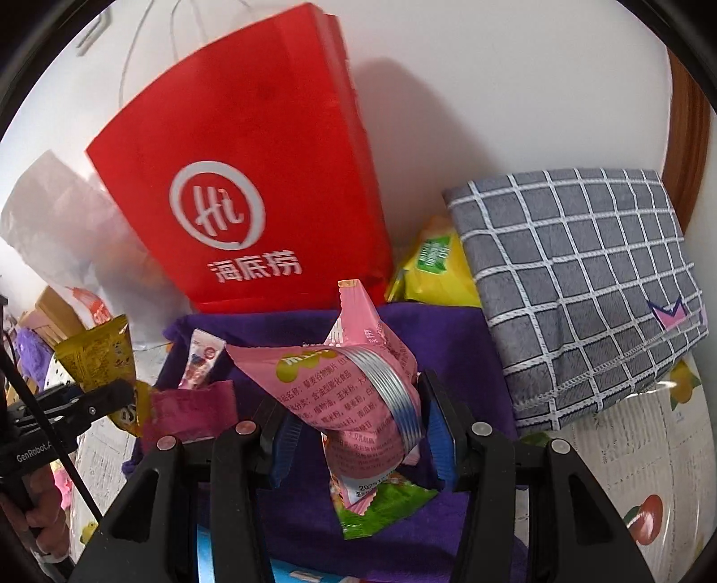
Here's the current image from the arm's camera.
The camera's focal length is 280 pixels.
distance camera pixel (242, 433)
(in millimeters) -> The estimated depth of pixel (242, 433) from the camera is 69 mm.
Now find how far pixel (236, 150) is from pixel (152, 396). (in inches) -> Measured point to point, pixel (152, 396) and pixel (236, 150) are 7.9 in apart.
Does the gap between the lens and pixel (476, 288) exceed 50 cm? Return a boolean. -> False
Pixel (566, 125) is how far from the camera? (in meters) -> The range from the camera to pixel (566, 125) is 0.186 m.
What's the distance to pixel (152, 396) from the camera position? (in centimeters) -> Seen from the camera, pixel (152, 396) lies at a depth of 17.2 cm.
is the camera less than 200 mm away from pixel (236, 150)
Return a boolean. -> True
